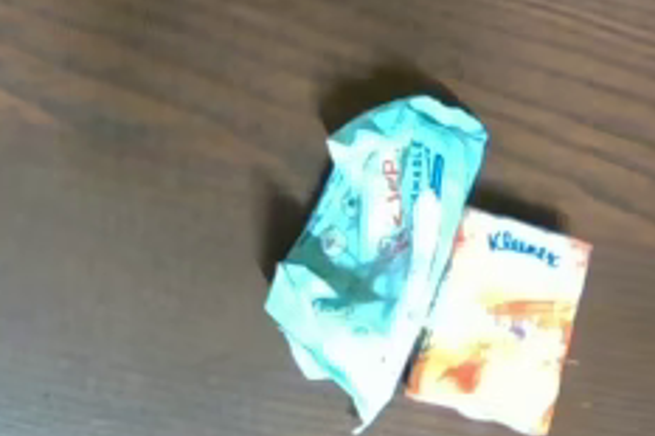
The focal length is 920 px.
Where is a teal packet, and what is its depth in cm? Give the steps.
Location: (349, 305)
Edges: (318, 379), (429, 99)
Size in pixels = sqrt((429 - 318)^2 + (379 - 99)^2) = 301 px
True size: about 10.9 cm
Distance from the camera = focal length * true size / size in pixels = 920 * 10.9 / 301 = 33.3 cm
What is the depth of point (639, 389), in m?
0.374
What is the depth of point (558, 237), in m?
0.344
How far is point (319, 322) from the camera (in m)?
0.313
